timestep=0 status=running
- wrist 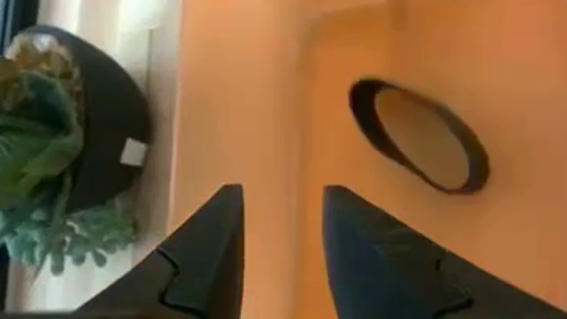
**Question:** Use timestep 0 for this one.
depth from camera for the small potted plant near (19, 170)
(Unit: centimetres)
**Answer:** 20.0 centimeters

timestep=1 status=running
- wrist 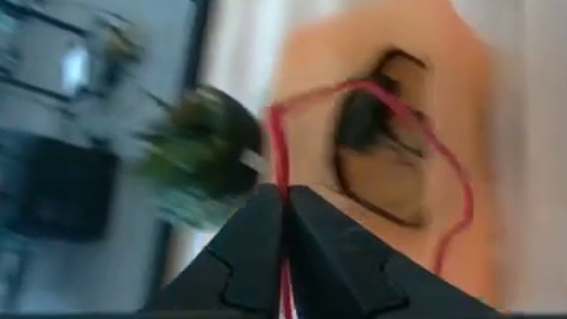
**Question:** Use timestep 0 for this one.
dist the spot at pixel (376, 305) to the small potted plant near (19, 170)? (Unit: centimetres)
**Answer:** 17.2 centimeters

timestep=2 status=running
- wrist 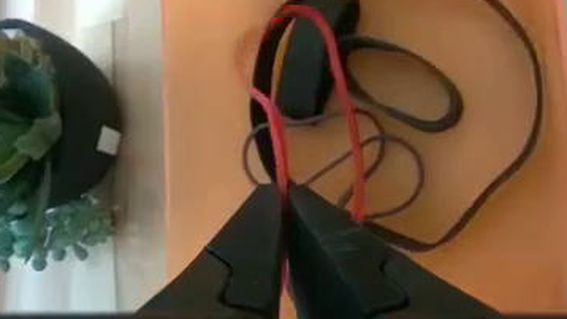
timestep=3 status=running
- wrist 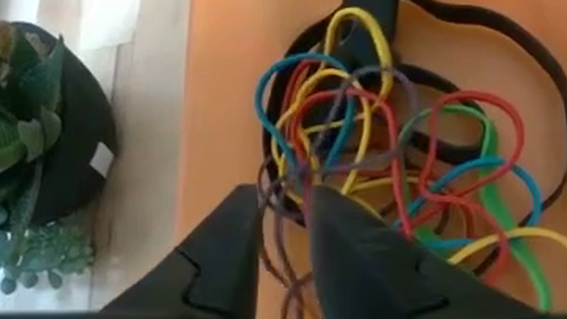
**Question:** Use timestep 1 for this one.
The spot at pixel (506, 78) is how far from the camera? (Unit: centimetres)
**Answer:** 30.6 centimeters

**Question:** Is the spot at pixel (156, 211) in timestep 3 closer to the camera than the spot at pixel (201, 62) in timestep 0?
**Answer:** nope

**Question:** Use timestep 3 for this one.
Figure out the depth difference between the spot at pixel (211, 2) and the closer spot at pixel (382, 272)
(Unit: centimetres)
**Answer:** 12.1 centimeters

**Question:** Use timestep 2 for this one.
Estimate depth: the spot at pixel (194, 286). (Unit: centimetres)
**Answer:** 6.5 centimeters

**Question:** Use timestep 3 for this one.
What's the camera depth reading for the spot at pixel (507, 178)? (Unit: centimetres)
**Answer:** 18.6 centimeters

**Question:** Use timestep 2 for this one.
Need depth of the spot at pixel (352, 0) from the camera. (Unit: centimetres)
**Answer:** 20.5 centimeters

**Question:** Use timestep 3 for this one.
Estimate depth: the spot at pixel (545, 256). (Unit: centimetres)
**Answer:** 18.1 centimeters

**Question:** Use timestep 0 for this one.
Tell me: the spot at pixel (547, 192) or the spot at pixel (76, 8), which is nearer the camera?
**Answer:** the spot at pixel (547, 192)

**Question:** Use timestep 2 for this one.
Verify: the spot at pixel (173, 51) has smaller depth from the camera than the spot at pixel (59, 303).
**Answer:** yep

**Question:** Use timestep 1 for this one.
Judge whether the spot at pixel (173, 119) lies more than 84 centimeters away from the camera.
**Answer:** nope

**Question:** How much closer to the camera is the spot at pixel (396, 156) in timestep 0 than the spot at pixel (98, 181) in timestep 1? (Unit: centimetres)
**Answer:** 248.7 centimeters

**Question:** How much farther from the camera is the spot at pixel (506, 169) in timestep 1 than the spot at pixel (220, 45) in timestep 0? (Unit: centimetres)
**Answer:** 9.8 centimeters

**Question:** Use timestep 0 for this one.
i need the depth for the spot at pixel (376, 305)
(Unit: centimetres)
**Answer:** 7.9 centimeters

